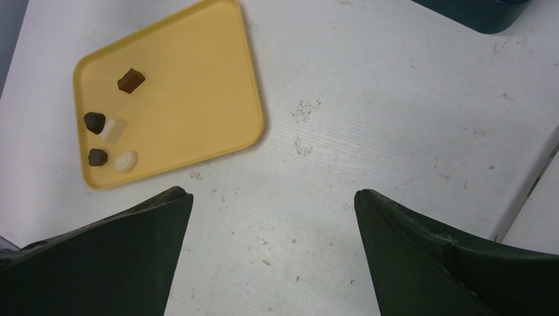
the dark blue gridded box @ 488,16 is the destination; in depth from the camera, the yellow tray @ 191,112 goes closer
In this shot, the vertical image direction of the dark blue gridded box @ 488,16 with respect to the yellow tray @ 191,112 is up.
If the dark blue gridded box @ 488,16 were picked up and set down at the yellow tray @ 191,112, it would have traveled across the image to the left.
